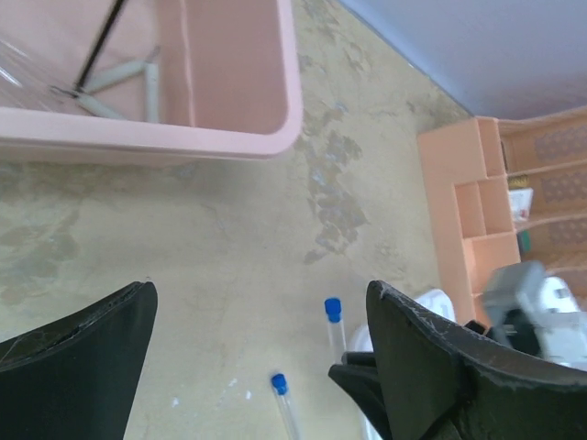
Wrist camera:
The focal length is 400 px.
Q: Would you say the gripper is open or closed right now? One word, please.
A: Open
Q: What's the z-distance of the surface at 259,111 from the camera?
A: Around 244 mm.
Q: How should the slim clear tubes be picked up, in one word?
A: Gently
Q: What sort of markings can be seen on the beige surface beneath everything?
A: Darker, irregular blotchy patches
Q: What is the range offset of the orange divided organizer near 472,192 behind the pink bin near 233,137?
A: Around 358 mm.
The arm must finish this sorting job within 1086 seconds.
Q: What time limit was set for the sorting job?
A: 1086 seconds
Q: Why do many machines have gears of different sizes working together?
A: Gears of different sizes let a machine trade speed for turning force, or the other way round.
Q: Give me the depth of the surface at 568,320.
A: Around 204 mm.
